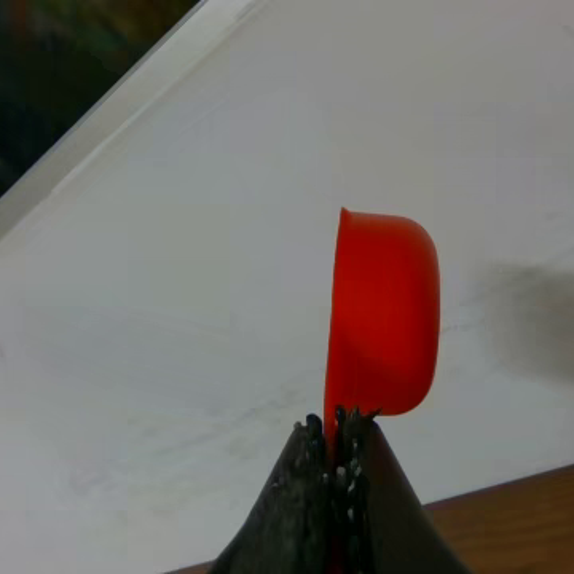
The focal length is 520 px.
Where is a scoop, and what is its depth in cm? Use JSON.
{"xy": [383, 337], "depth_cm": 10.5}
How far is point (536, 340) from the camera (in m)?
0.318
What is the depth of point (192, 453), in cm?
44.4
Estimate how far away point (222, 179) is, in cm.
30.7
